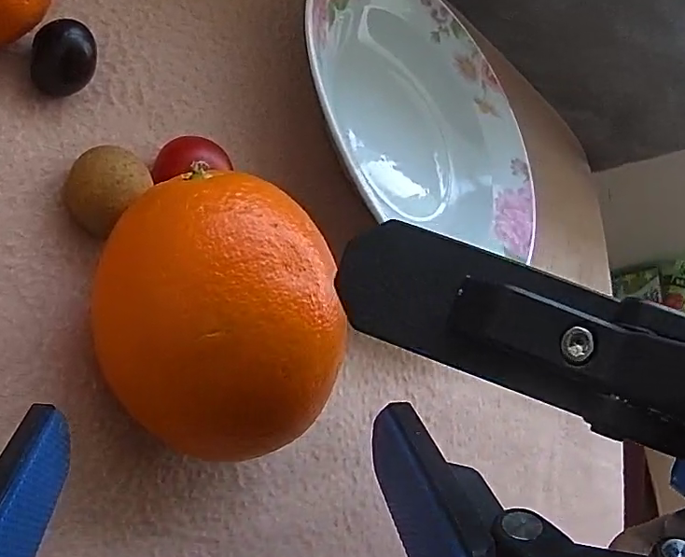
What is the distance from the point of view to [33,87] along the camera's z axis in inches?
5.85

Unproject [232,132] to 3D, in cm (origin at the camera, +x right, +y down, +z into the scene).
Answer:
(-4.0, -5.4, 20.5)

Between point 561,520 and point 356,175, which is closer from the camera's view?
point 356,175

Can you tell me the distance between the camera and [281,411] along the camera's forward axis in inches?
5.19

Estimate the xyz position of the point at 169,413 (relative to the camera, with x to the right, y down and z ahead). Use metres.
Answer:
(-0.039, 0.032, 0.126)

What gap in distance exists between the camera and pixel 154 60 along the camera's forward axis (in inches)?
7.26

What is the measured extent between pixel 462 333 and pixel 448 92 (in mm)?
260

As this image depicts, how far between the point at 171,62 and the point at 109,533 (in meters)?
0.16

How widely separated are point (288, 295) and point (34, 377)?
0.234 ft

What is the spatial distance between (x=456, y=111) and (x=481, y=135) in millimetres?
20

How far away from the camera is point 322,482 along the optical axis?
0.20 meters

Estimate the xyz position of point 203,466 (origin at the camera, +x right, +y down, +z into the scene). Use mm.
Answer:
(-40, 58, 164)

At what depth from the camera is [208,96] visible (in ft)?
0.66

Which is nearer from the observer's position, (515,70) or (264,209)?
(264,209)

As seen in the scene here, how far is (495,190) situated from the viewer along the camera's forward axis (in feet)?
1.04

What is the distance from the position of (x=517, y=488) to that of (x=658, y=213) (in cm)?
51.9

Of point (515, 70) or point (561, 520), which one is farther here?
point (515, 70)

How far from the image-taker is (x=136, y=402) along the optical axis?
0.414ft

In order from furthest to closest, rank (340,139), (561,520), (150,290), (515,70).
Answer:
(515,70), (561,520), (340,139), (150,290)

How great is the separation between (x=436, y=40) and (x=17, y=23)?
0.24m

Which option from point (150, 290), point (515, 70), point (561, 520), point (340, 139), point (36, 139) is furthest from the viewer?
point (515, 70)

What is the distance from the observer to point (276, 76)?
23.0 centimetres

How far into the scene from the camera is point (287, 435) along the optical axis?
139 mm
